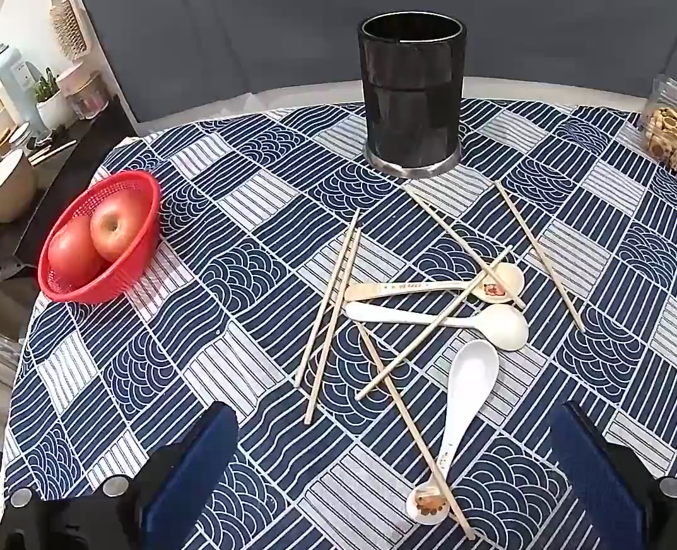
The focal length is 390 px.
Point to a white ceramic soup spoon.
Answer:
(459,415)

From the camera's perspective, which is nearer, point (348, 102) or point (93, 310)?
point (93, 310)

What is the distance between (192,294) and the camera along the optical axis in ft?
1.207

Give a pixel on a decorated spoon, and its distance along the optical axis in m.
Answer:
(437, 286), 0.319 m

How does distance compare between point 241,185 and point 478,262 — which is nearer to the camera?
point 478,262

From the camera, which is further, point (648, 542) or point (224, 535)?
point (224, 535)

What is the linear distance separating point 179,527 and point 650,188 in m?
0.549

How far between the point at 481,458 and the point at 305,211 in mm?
289

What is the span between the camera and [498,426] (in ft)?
0.838

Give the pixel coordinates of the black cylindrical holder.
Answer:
[411,99]

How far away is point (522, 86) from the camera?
1.664ft

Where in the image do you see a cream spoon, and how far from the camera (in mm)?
(444, 318), 306 mm

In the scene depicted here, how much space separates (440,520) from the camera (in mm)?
224

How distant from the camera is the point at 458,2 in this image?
41.7 centimetres

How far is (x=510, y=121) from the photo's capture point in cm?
45.6

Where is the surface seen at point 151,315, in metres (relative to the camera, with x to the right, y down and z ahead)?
(-0.192, 0.038, 0.362)

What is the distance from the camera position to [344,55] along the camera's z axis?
0.514 metres

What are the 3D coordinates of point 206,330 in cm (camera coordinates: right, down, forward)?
(-12.2, 4.9, 34.1)

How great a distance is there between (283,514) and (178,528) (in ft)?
0.680

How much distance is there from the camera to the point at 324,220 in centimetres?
39.3

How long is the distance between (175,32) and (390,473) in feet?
2.087
